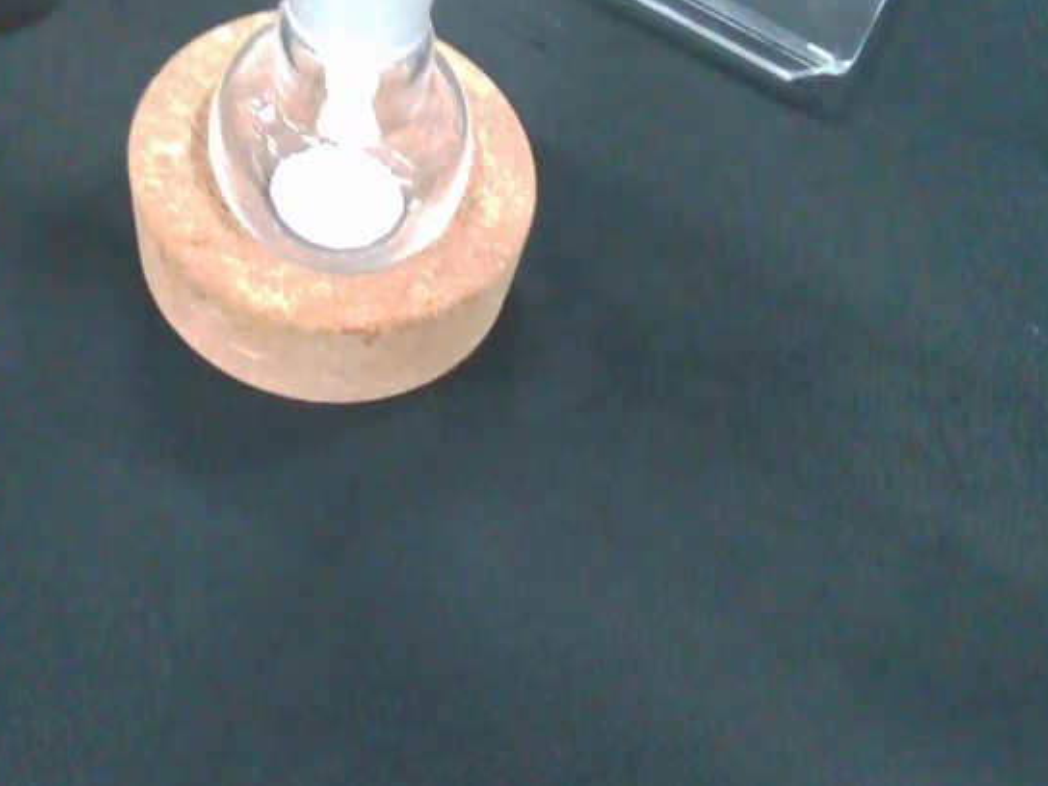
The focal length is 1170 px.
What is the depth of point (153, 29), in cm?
27.0
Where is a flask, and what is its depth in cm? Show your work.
Pixel: (338, 122)
Opposite edges: (210, 111), (467, 111)
Span in pixels = 467 − 210 = 257 px
Actual span ≈ 4.7 cm
Distance = focal length × actual span / span in pixels = 1170 × 4.7 / 257 = 21.4 cm
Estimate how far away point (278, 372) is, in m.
0.228
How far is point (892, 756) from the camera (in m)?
0.226
